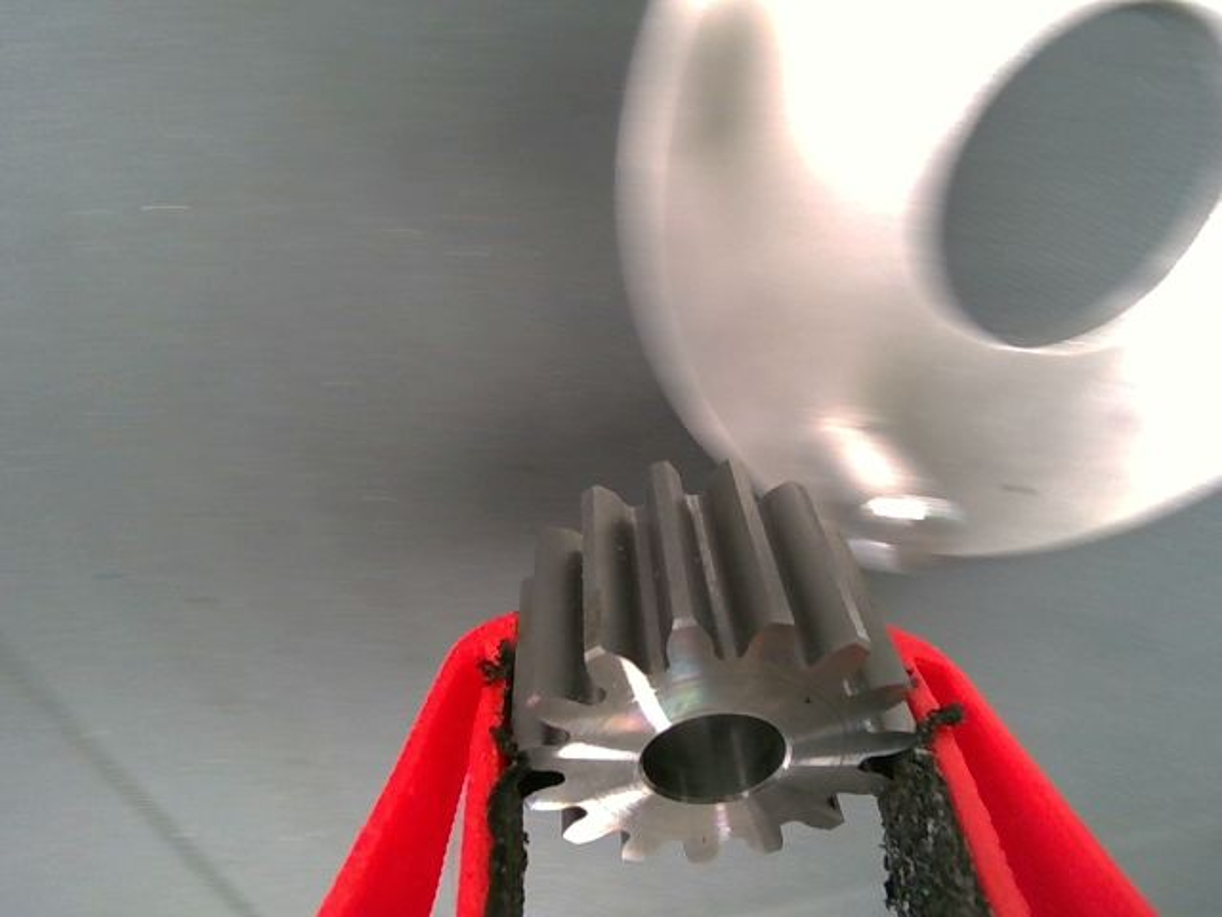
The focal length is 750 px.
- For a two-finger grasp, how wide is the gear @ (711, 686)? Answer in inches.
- 1.5 in
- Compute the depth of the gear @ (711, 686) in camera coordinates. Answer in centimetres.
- 7.0 cm
